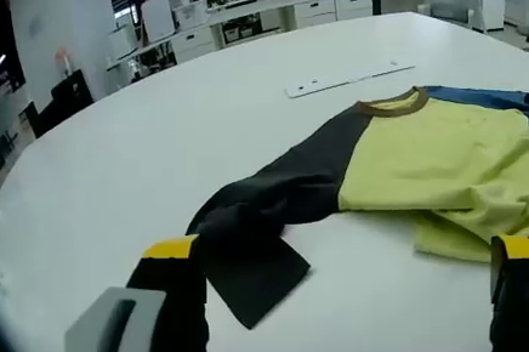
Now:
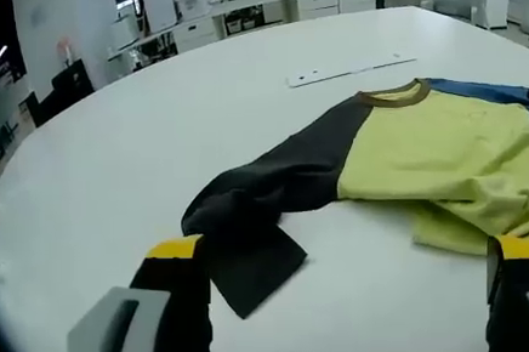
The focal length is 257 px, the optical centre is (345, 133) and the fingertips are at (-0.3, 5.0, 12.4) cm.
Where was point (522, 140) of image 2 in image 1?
[520, 146]
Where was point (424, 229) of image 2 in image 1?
[426, 237]
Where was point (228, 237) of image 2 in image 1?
[232, 249]
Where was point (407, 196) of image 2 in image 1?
[407, 206]
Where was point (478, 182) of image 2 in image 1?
[477, 191]
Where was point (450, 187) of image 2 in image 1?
[450, 196]
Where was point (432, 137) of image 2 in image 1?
[431, 146]
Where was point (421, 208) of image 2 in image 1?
[422, 217]
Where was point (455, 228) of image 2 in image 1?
[456, 236]
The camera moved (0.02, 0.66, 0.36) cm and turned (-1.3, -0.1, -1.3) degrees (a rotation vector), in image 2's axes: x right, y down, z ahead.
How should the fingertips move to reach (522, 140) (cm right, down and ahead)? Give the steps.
In image 1: (520, 146)
Lens distortion: too large to triangulate
Depth by eye ≈ 26.2 cm
Right of the camera ≈ 21.9 cm
Down from the camera ≈ 0.8 cm
From the fingertips = (right, down, depth) - fingertips = (21.9, 0.8, 26.2) - (-0.3, 5.0, 12.4) = (22.2, -4.2, 13.8) cm
Would closing now pinch that exact spot? no
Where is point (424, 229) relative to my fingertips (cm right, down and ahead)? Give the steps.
In image 1: (426, 237)
Lens distortion: too large to triangulate
Depth by eye ≈ 21.9 cm
Right of the camera ≈ 7.4 cm
Down from the camera ≈ 8.9 cm
From the fingertips = (right, down, depth) - fingertips = (7.4, 8.9, 21.9) - (-0.3, 5.0, 12.4) = (7.7, 3.9, 9.5) cm
Would closing now pinch that exact spot? no
